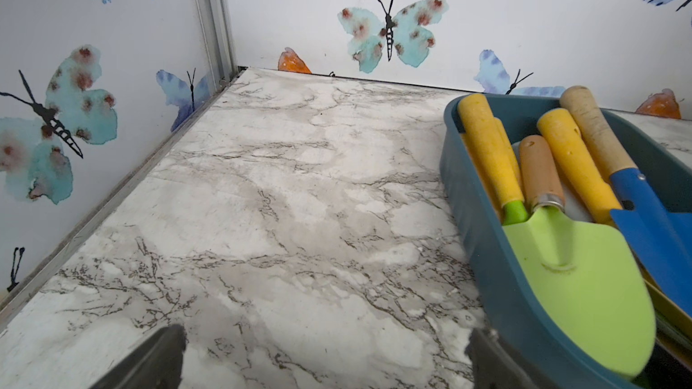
(1) What about the blue shovel at x=684, y=251, within 6.6 inches of the jaw tips? Answer yes or no.
Solution: no
(2) Find which of the dark teal storage box at x=487, y=251 and the light green shovel at x=577, y=284 is closer to the robot's fingertips. Tell me briefly.
Solution: The nearer one: the dark teal storage box.
